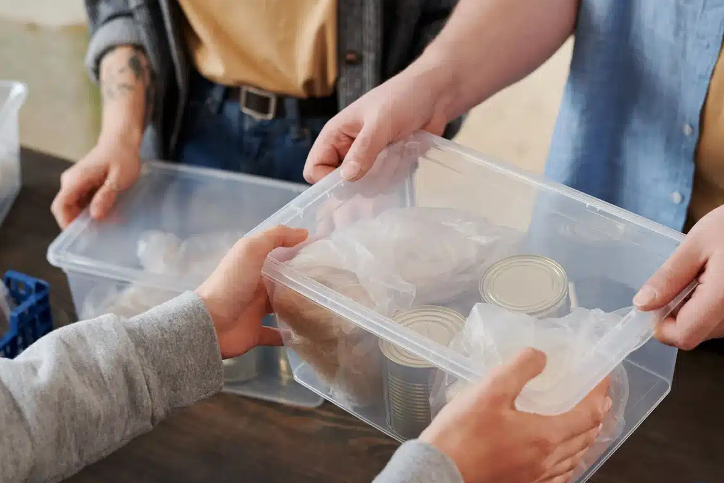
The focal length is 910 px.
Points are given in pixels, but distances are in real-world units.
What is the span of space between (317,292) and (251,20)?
2.17ft

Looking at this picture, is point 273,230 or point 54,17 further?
point 54,17

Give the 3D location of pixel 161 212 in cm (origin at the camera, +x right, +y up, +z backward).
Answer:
(-28, 4, -126)

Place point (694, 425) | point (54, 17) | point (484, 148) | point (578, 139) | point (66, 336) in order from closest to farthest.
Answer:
1. point (66, 336)
2. point (694, 425)
3. point (578, 139)
4. point (54, 17)
5. point (484, 148)

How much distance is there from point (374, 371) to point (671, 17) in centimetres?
57

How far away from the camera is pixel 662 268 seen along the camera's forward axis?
2.47ft

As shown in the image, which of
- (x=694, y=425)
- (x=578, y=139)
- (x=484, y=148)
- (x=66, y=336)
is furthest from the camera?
(x=484, y=148)

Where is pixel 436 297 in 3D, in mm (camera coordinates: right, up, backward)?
(67, -50, -818)

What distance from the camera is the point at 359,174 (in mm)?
915

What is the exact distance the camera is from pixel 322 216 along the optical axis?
0.89 meters

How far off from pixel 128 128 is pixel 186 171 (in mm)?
107

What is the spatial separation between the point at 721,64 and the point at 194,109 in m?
0.81

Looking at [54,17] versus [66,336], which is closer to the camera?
[66,336]

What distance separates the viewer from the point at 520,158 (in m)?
2.95

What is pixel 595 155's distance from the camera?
1201 mm

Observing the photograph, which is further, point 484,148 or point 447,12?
point 484,148

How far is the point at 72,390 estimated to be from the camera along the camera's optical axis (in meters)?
0.76

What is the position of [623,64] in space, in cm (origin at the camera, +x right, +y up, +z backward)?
(33, 22, -114)

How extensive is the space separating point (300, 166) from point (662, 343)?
79cm

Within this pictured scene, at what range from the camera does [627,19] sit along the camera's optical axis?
1111 millimetres

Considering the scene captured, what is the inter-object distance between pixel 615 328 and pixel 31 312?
0.67m

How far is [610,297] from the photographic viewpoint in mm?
829

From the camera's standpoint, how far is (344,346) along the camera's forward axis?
0.82 meters
